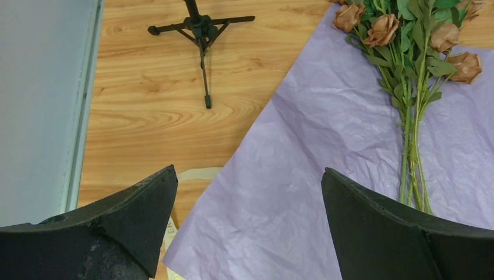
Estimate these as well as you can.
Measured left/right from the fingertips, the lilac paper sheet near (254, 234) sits 0.5 cm right.
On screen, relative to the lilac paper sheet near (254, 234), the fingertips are higher.
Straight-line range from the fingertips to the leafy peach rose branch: 36.0 cm.
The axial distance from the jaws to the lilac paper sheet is 2.4 cm.
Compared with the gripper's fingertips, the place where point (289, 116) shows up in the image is higher.
